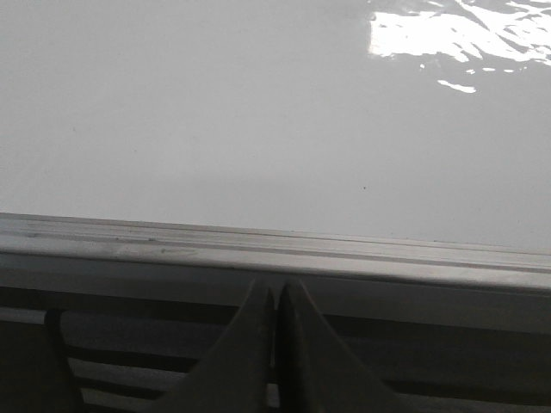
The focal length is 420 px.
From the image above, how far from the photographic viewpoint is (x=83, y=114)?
21.9cm

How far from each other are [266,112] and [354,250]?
0.264 ft

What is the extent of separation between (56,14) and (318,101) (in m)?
0.14

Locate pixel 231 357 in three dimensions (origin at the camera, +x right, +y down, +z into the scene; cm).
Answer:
(-0.8, 3.0, 7.6)

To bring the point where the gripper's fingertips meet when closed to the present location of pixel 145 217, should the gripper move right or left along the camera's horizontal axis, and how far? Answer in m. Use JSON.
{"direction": "left", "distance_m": 0.064}

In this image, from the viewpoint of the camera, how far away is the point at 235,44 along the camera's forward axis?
0.22 m

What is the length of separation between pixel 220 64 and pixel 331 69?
56 millimetres

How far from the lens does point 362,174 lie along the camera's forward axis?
0.20 meters

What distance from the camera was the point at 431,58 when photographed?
20.8 cm

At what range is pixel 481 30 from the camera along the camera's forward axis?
208 mm

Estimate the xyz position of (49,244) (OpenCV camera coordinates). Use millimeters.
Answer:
(-107, 26, 202)

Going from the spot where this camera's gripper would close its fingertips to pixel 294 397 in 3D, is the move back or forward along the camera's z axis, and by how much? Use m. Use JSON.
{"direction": "back", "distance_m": 0.042}

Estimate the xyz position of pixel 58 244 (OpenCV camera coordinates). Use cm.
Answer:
(-10.3, 2.6, 20.2)

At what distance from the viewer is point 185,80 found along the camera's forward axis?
21.7cm

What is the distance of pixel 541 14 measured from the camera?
8.13 inches

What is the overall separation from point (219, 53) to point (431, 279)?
0.15m

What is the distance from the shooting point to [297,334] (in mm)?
85

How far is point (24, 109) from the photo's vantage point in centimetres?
22.2

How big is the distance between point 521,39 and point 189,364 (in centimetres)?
21.8

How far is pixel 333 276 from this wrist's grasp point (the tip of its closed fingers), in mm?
83

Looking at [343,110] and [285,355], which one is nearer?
[285,355]

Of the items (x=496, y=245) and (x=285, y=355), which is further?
(x=496, y=245)

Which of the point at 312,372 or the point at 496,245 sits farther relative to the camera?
the point at 496,245

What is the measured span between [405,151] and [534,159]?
0.06 m

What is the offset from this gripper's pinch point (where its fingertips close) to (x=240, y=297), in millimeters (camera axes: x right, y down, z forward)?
(-16, 17, 81)
